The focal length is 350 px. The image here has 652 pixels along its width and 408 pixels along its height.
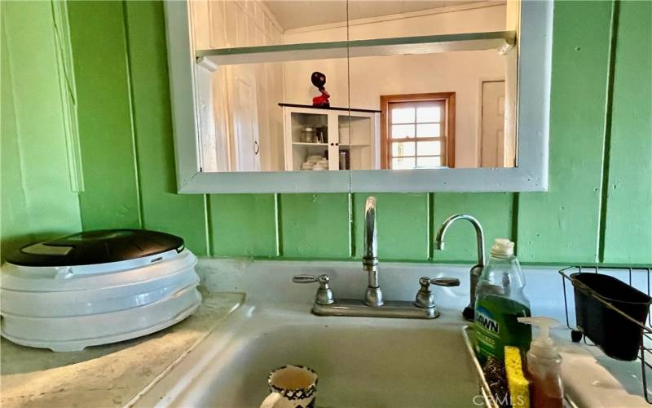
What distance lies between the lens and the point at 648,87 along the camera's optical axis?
687 mm

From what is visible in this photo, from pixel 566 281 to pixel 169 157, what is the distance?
3.01 ft

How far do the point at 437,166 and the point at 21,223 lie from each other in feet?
3.00

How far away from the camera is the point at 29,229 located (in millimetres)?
756

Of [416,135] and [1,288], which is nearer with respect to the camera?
[1,288]

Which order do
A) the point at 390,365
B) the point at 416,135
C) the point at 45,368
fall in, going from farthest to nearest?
1. the point at 416,135
2. the point at 390,365
3. the point at 45,368

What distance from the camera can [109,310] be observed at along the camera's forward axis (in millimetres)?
600

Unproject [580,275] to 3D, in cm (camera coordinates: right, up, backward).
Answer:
(44, -12, -61)

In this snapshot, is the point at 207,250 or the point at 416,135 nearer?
the point at 207,250

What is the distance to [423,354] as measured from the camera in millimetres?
681

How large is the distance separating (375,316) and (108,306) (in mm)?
494

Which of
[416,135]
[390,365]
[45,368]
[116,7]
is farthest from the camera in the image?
[416,135]

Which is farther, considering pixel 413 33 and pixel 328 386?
pixel 413 33

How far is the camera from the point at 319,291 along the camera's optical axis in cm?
76

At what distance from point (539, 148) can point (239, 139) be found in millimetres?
896

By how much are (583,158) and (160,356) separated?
88 cm

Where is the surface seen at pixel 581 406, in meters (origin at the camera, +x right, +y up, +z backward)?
(0.32, -0.26, -0.44)

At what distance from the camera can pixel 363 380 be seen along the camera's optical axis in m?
0.71

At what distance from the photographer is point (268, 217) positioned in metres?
0.84

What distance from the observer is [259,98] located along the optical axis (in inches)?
58.4

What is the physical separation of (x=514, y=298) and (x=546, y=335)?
6.2 inches

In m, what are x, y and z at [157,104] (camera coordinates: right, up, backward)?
(-0.41, 0.24, -0.84)

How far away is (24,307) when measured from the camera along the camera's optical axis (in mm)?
592
